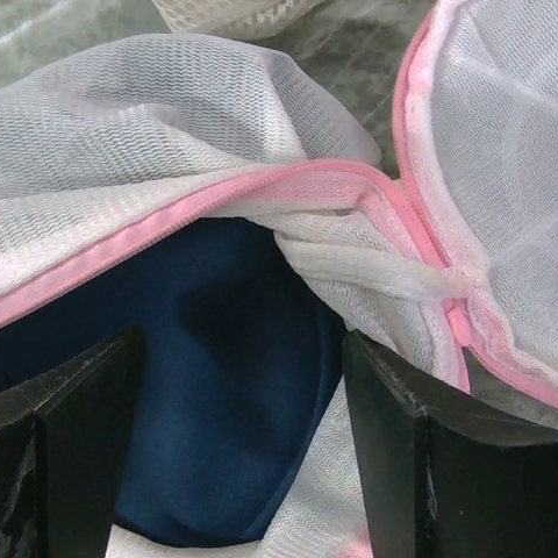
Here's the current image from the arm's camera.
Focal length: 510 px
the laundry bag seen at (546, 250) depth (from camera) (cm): 16.5
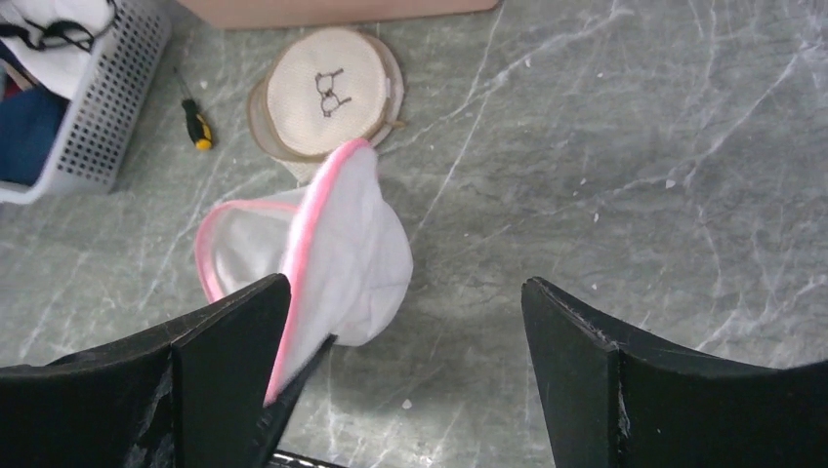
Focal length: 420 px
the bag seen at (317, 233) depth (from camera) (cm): 17.5
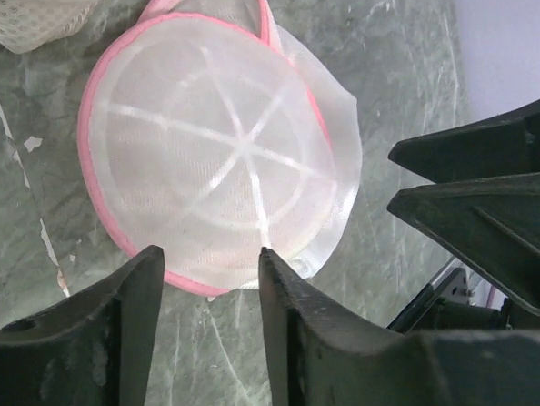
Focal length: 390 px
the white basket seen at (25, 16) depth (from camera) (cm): 16.6
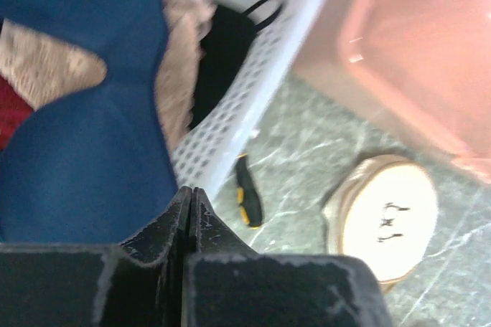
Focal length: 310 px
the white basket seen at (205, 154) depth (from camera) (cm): 25.0
